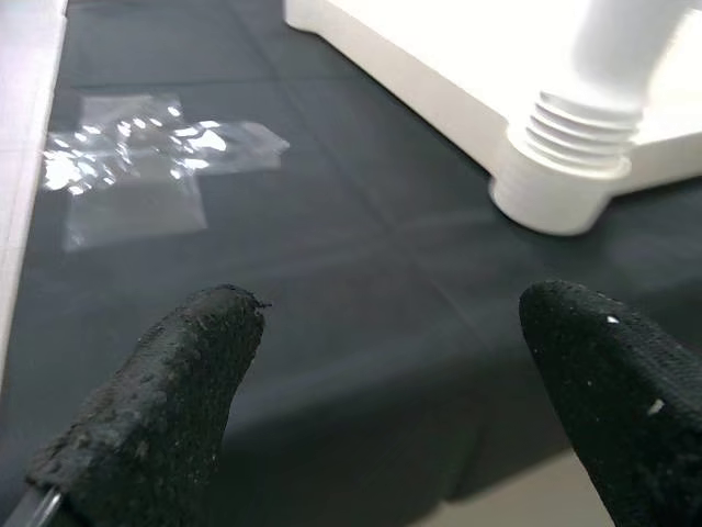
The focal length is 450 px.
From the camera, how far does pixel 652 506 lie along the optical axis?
6.3cm

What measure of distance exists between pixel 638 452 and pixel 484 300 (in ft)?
0.431

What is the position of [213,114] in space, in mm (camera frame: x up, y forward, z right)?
(106, 310, -99)

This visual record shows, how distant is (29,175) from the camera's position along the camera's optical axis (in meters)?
0.237

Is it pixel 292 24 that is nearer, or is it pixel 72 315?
pixel 72 315

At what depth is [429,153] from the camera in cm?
29.5

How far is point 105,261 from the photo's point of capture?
7.72 inches

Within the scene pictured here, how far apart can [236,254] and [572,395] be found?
159 millimetres

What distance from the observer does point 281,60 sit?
0.403 m

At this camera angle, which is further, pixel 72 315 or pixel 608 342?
pixel 72 315

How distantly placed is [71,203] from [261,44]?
0.924ft

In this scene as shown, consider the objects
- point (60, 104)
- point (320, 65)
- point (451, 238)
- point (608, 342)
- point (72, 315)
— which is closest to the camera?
point (608, 342)

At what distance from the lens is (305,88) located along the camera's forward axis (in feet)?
1.183

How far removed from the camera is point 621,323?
73 mm

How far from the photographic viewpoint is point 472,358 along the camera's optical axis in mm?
176

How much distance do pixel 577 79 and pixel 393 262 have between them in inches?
4.69

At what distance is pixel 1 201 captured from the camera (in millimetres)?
220

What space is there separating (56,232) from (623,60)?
0.871 ft

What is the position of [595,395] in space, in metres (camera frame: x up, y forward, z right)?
(-0.022, 0.075, 0.040)

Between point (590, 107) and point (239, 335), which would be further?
point (590, 107)

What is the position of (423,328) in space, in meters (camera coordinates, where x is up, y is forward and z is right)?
(-0.025, 0.180, 0.028)

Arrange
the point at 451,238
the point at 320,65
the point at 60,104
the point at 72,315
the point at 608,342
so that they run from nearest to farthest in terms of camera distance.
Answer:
the point at 608,342
the point at 72,315
the point at 451,238
the point at 60,104
the point at 320,65

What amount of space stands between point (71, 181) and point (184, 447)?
8.91 inches
